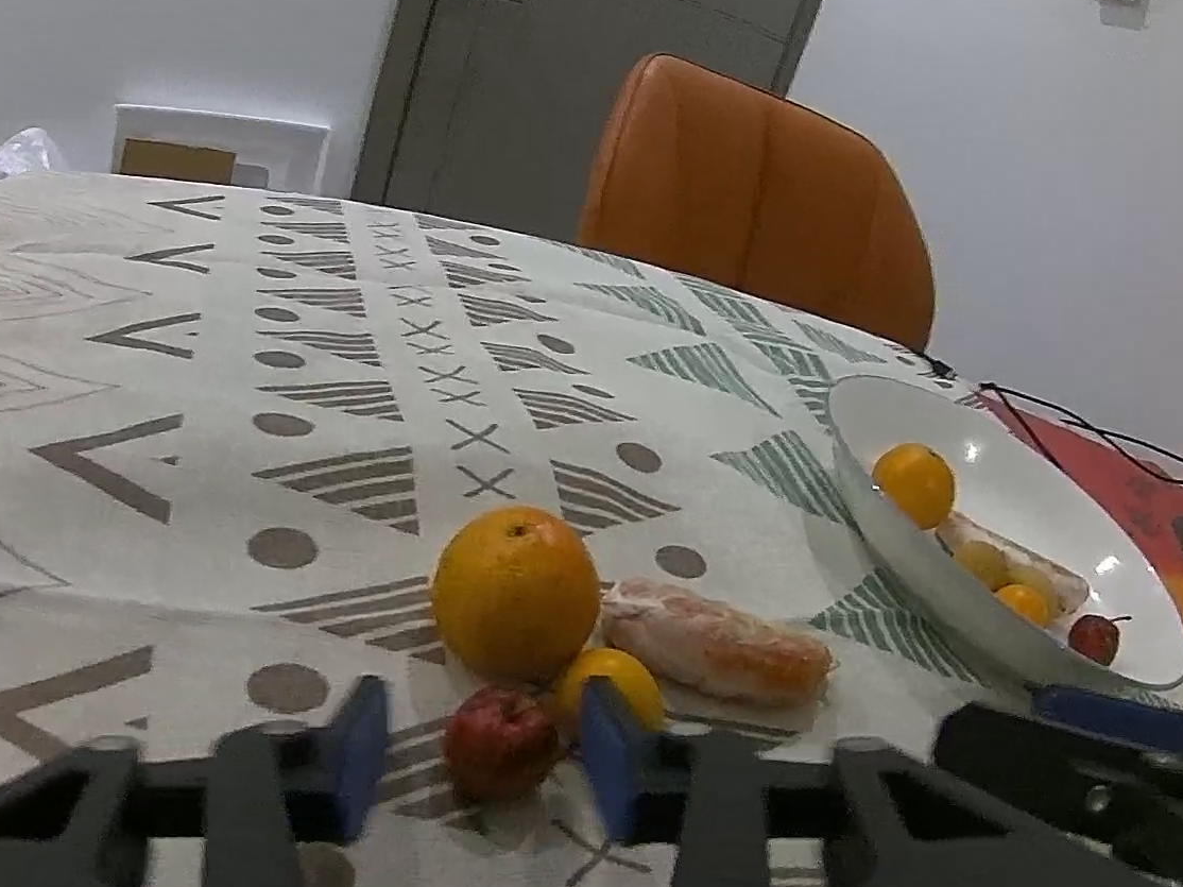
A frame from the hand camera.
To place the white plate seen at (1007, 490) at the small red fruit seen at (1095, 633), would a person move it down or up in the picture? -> down
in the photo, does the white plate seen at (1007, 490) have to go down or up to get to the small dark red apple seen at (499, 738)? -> down
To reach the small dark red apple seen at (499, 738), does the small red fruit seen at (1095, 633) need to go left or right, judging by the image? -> left
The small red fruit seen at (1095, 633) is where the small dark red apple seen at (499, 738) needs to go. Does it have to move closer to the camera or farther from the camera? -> farther
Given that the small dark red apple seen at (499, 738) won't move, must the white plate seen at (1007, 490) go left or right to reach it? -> left
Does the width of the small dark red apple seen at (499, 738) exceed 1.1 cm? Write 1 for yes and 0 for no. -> 1
